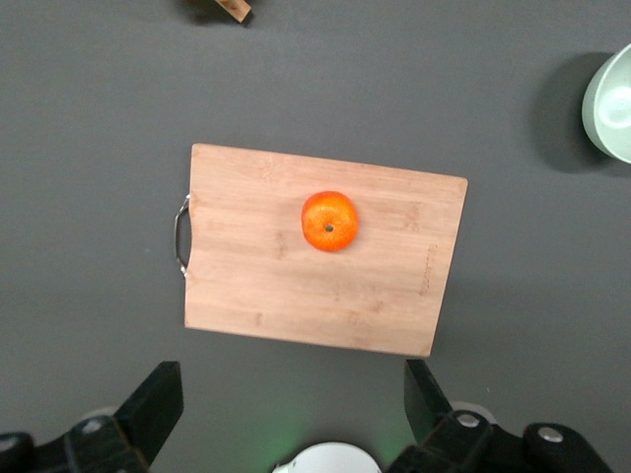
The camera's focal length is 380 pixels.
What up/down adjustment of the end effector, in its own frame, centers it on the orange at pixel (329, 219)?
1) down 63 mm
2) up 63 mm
2
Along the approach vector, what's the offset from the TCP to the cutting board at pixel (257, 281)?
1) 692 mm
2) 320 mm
2
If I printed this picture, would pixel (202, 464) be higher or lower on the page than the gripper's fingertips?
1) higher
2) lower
2
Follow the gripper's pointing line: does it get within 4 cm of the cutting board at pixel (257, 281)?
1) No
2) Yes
1
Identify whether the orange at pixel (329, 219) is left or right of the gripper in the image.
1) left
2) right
2
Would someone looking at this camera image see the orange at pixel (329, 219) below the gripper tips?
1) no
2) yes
1
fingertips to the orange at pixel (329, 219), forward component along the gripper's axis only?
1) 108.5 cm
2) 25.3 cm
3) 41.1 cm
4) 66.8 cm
2
